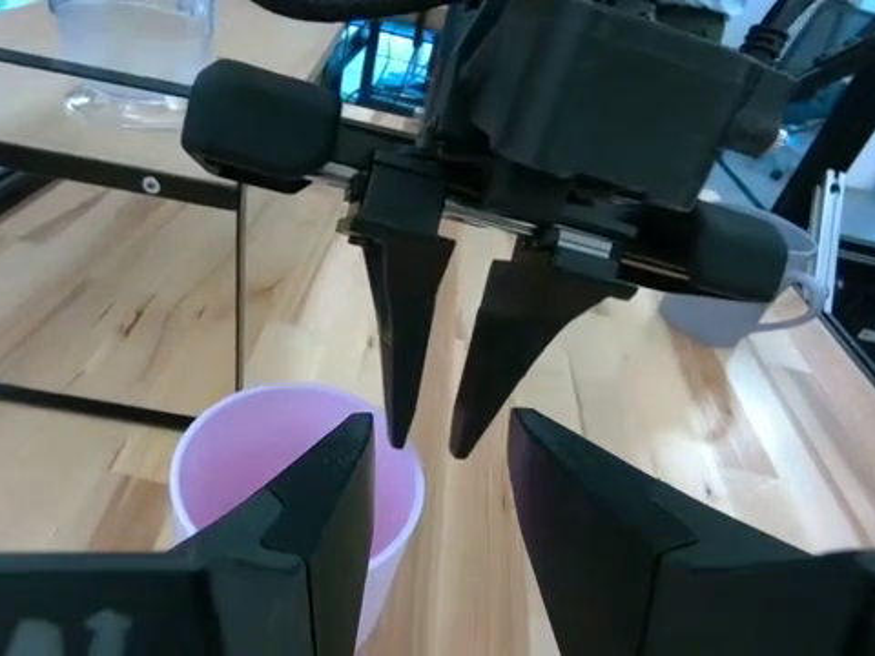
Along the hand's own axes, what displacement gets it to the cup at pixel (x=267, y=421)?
left 2.3 in, down 2.3 in, forward 4.5 in
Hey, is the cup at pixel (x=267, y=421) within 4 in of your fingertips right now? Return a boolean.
false
